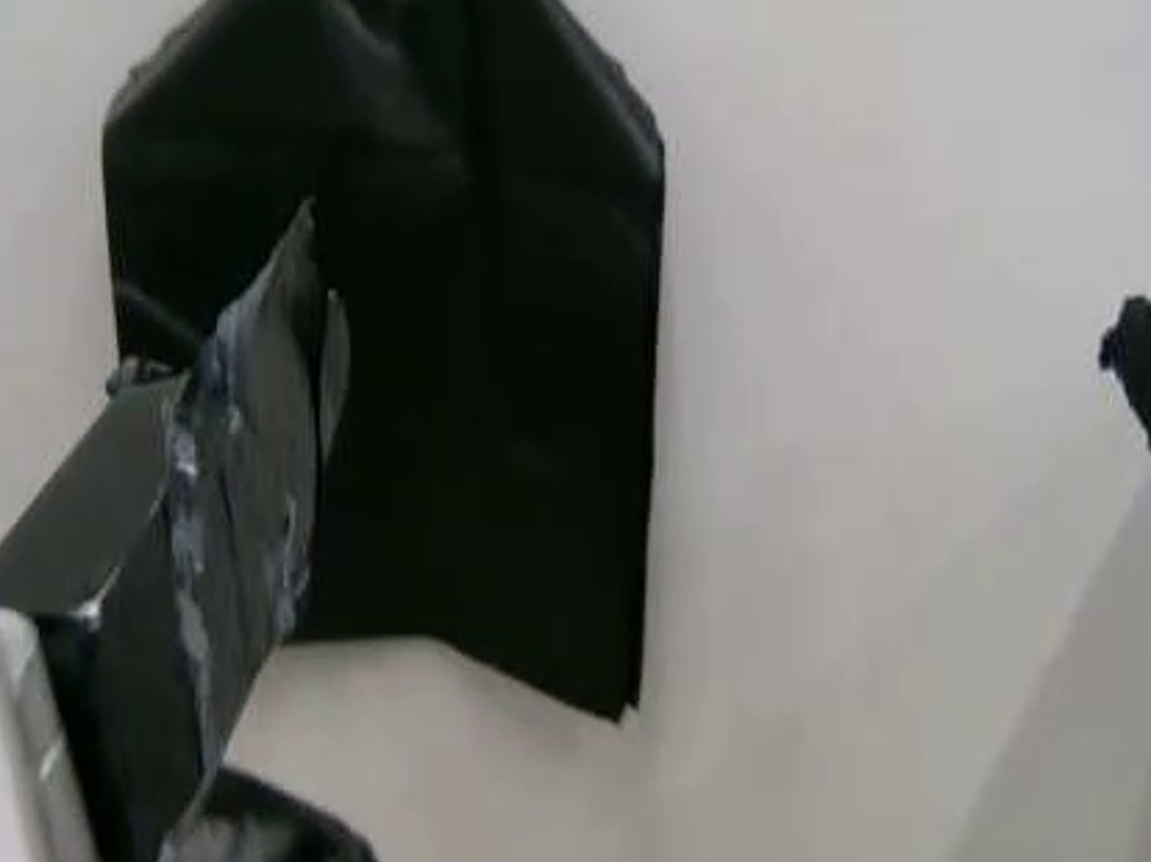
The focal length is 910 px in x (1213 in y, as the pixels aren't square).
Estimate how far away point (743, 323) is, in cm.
53.9
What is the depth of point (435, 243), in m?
0.499
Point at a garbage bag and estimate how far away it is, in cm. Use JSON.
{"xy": [390, 65], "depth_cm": 48.4}
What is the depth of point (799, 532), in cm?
56.6
